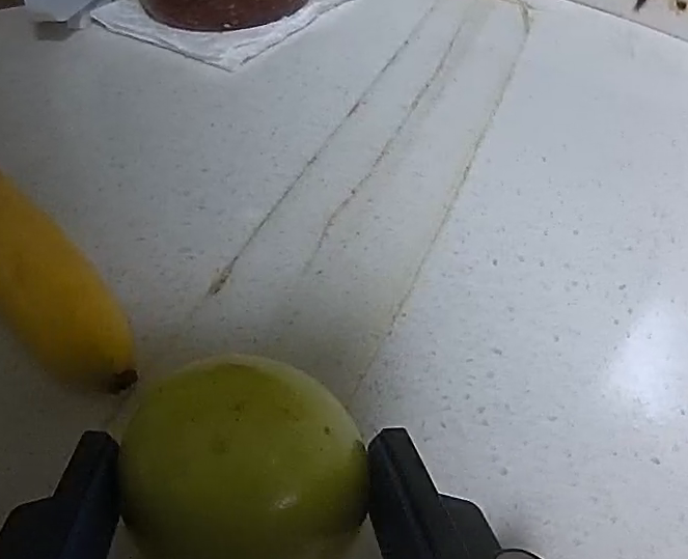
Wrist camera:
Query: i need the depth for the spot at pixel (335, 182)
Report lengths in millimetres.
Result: 210
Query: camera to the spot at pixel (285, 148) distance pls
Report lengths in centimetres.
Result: 22.1
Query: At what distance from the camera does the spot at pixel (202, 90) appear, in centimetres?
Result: 24.5
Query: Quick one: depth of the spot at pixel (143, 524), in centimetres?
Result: 9.9
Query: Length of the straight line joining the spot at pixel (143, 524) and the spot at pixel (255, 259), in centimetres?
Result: 9.9
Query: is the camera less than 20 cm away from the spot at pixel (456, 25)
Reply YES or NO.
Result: NO
